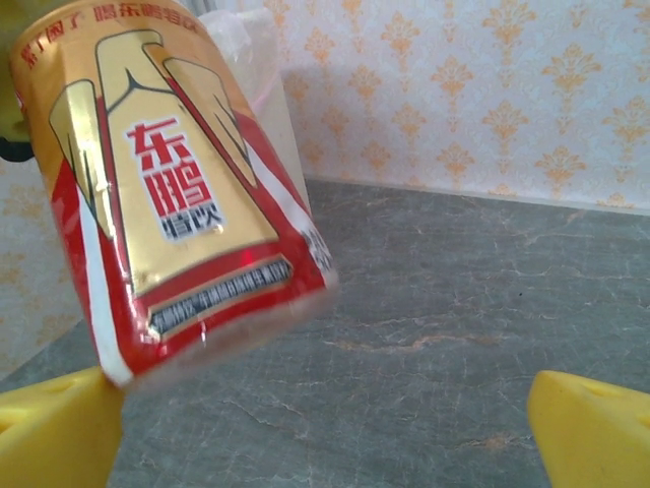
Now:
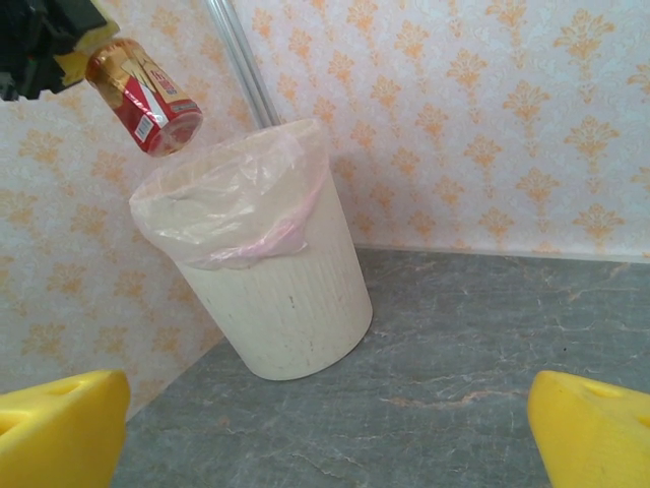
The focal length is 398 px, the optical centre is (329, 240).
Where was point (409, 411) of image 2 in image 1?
[356, 355]
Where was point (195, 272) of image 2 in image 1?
hidden
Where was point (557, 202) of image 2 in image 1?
[522, 141]
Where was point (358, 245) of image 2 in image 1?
[304, 174]
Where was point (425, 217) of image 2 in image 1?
[380, 148]
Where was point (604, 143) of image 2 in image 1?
[584, 78]
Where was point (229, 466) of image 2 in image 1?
[148, 413]
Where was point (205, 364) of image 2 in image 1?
hidden
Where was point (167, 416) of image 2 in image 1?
[75, 356]
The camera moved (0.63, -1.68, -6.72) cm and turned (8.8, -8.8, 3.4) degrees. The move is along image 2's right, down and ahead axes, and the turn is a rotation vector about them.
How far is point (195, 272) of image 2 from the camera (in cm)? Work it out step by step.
Same point in image 1: hidden, so can't triangulate
Estimated depth ≈ 47.8 cm
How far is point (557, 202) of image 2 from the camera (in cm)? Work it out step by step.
Same point in image 1: (522, 141)
Lens distortion: small
With the camera's turn undone = (522, 141) rotated by (-8.8, 8.8, -3.4) degrees = (592, 184)
Parallax in x = 592 − 557 = 35 px
Pixels from centre = 592 − 329 = 263 px
Depth = (focal length × move right − pixels from centre × move ahead) ÷ parallax = (398 × 0.63 − 263 × (-6.72)) ÷ 35 = (250.74 − (-1767.36)) ÷ 35 = 2018.1 ÷ 35 = 57.7 cm
